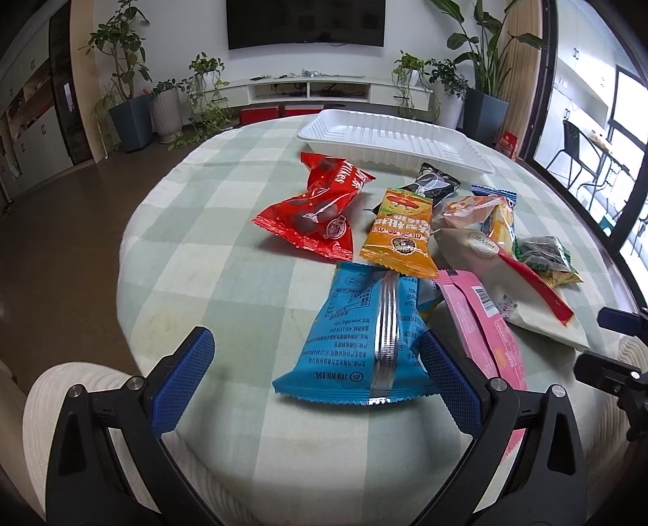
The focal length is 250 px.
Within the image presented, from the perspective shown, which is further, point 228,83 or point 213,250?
point 228,83

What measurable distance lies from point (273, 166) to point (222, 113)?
1937mm

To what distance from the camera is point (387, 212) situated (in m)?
0.186

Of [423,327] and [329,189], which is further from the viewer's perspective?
[329,189]

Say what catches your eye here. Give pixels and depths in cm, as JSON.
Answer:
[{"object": "round checked table", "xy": [227, 259], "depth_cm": 19.6}, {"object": "pink bar", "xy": [482, 323], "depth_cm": 12.6}, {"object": "orange pack", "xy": [399, 230], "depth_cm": 16.2}, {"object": "blue pack", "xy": [365, 340], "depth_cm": 11.5}, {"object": "red pack", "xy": [320, 210], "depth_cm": 18.7}]

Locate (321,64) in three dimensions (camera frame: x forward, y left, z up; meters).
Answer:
(1.757, -0.046, 1.744)

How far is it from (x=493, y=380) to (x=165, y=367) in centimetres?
11.7

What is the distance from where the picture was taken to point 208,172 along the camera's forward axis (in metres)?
0.308

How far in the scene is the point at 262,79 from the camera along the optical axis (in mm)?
1717

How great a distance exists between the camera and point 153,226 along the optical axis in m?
0.226

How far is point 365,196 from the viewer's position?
265 mm

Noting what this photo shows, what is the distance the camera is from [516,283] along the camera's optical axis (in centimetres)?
15.1

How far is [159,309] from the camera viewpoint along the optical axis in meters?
0.159

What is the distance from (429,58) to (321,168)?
2.555 m

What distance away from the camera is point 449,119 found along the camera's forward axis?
1847 millimetres

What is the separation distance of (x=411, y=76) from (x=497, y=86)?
3.004ft

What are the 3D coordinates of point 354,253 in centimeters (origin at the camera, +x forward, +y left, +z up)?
(20.2, -3.1, 0.4)
